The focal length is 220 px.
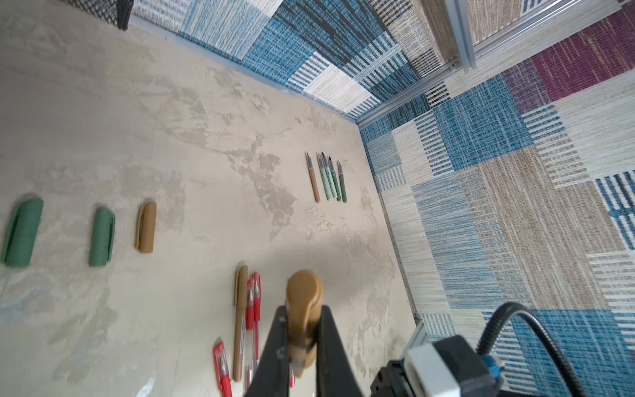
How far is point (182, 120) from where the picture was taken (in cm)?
35.5

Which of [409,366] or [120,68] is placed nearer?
[409,366]

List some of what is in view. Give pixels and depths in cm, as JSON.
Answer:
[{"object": "cap", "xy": [305, 301], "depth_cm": 7.7}]

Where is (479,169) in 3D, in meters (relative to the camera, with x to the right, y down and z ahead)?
(0.537, -0.063, 0.683)

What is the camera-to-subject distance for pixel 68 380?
202 millimetres

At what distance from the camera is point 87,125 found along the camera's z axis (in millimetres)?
266

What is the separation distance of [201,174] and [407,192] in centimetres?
72.1

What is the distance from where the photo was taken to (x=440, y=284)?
754mm

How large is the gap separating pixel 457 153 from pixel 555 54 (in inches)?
11.88

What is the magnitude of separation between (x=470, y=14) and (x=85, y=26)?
30.91 inches

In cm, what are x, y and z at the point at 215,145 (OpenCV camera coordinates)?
(-15.4, -7.4, 38.5)

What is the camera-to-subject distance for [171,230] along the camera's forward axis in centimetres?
29.7

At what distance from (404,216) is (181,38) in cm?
81.4

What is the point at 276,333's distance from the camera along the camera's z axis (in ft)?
0.241

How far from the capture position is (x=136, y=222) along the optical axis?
0.893ft

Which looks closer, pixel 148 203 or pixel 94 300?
pixel 94 300

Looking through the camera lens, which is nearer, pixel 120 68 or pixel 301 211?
pixel 120 68

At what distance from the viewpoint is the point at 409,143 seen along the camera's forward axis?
81.9 centimetres
